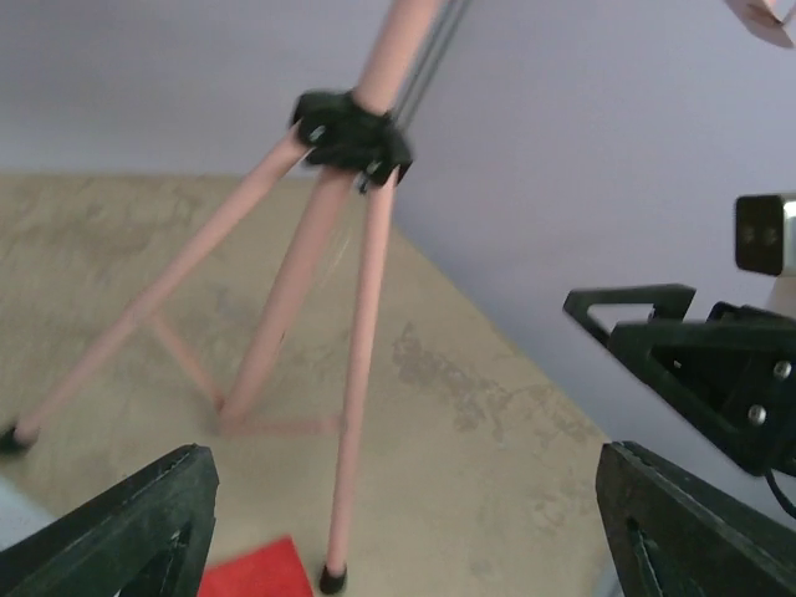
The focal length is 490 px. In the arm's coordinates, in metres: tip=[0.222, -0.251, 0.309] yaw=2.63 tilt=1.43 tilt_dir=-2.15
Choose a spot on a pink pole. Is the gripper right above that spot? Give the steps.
Pink pole: at (289, 149)
Spot straight below the gripper: below the image
Gap right in the image ≈ -0.054 m
Gap up in the image ≈ 0.176 m
Image right, in the arm's axes = (cos(yaw), sin(yaw)) = (cos(2.63), sin(2.63)) = (-0.872, 0.490)
Image up, in the arm's axes = (-sin(yaw), cos(yaw)) = (-0.490, -0.872)
Move = gap right * image right + gap up * image up = -0.054 * (-0.872, 0.490) + 0.176 * (-0.490, -0.872) = (-0.039, -0.180) m
Goal = tip + move = (0.222, -0.251) + (-0.039, -0.180) = (0.183, -0.431) m
Distance to move = sqrt((-0.039)^2 + (-0.180)^2) = 0.184 m
Lined up (within 0.02 m)? 0.184 >= 0.02, so no
